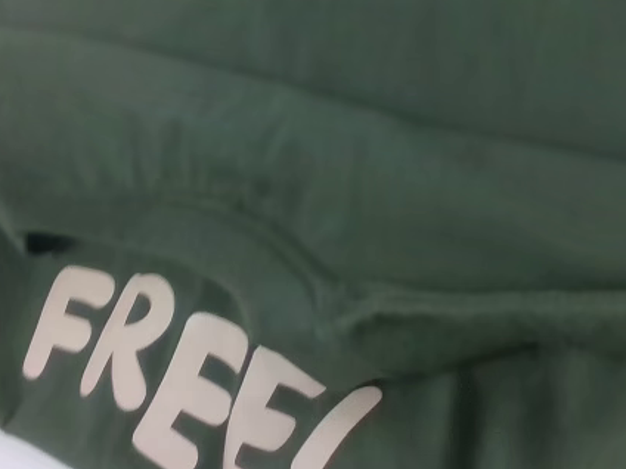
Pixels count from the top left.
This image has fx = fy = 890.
The depth of pixel (486, 329) is 0.244 metres.
Measured point to point, pixel (389, 362) and pixel (331, 49) are 0.119 metres apart.
From the look of it, pixel (518, 395) is 0.242 metres from the camera.
Looking through the camera, pixel (459, 257) is about 0.256 metres away.
In terms of distance to the camera, between pixel (331, 49) and pixel (389, 362) the larger belongs to pixel (331, 49).
Pixel (468, 266) has a depth from the camera of 0.254 metres.
